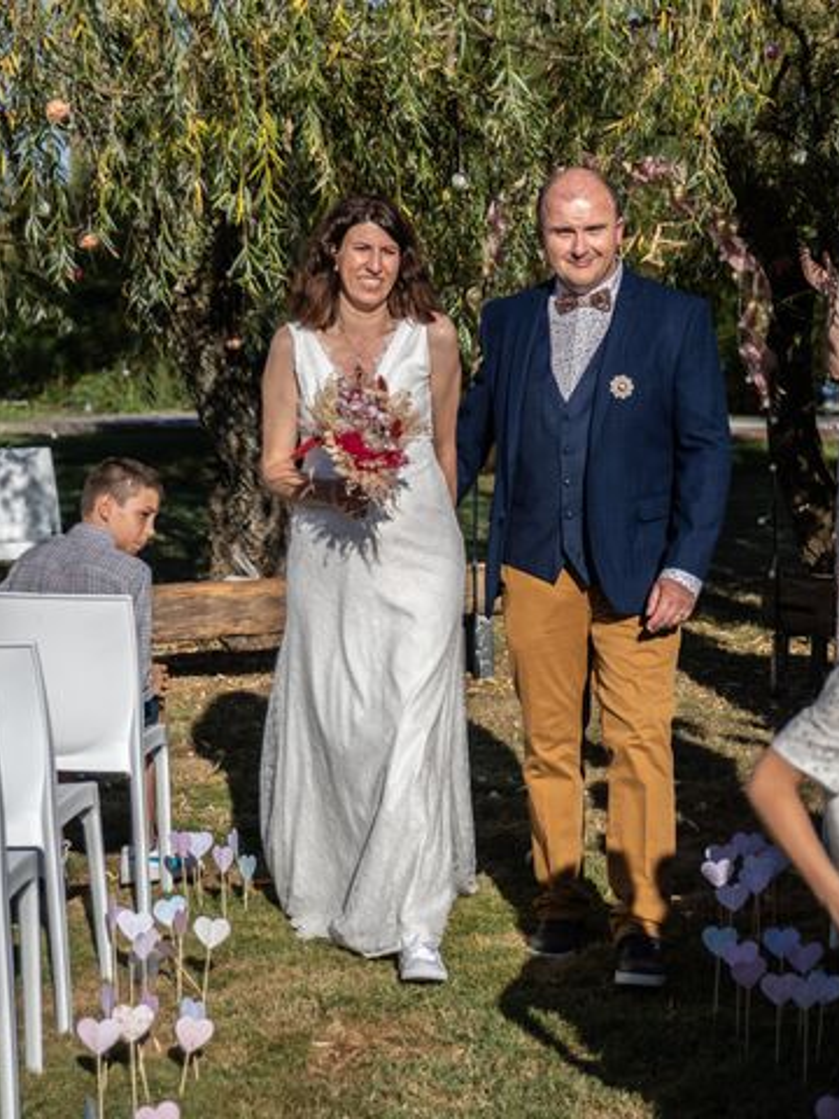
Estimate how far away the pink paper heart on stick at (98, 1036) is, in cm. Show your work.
Edge pixels: (75, 1033), (121, 1033)
Actual size ≈ 9.7 cm
Size in the image = 121 − 75 = 46 px
Focal length ≈ 1970 px
Distance = focal length × actual size ÷ size in the image = 1970 × 9.7 ÷ 46 = 415.4 cm
